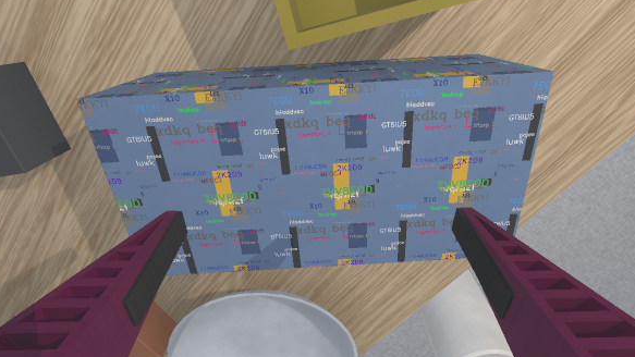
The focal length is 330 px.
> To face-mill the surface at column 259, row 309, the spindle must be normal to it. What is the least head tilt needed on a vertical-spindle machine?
0 deg
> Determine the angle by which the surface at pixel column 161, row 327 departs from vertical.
0 deg
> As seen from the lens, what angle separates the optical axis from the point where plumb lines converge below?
26 deg
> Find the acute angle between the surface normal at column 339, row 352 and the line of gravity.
43 deg
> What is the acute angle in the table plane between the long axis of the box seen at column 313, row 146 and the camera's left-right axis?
4 deg
